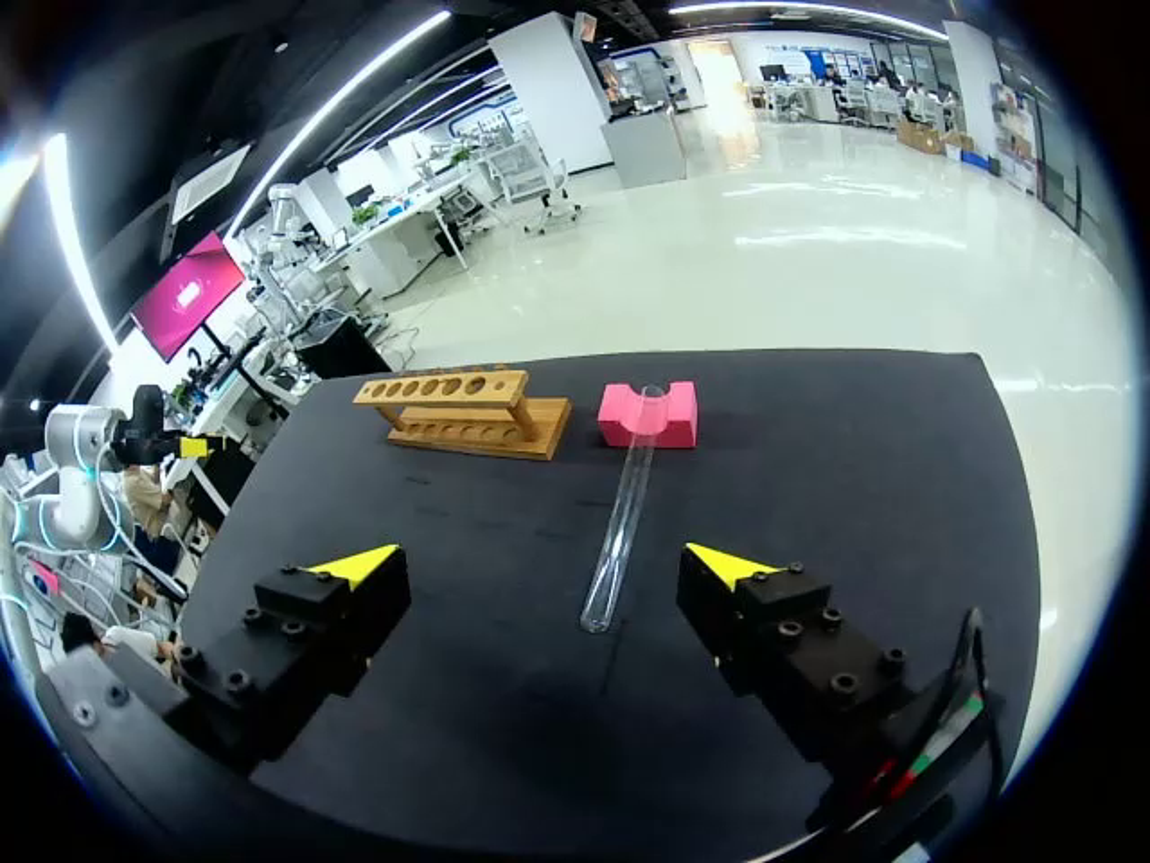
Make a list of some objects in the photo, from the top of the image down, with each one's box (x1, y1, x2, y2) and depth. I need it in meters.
white office chair: [485, 138, 582, 234]; 2.850 m
white desk: [309, 176, 469, 275]; 3.057 m
white cabinet: [341, 214, 438, 297]; 3.420 m
wooden test tube rack: [354, 370, 571, 460]; 0.416 m
pink block: [598, 381, 697, 448]; 0.314 m
clear glass test tube: [580, 385, 667, 633]; 0.262 m

